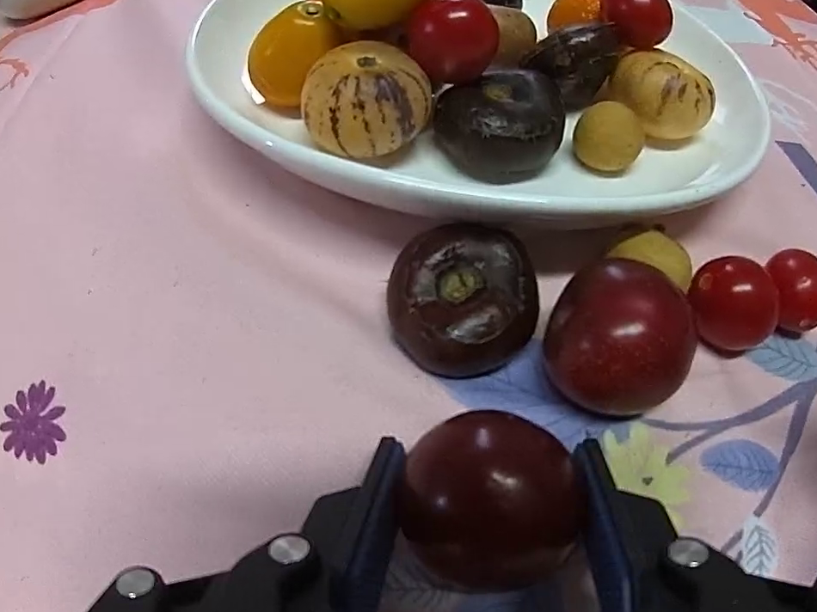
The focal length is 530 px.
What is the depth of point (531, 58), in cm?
18.4
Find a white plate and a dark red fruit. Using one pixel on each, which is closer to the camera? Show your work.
White plate: at (694, 161), depth ≈ 19.9 cm
Dark red fruit: at (488, 502), depth ≈ 9.3 cm
Compare the depths: 9.3 < 19.9
Answer: dark red fruit
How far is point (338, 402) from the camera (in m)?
0.132
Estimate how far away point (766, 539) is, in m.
0.126
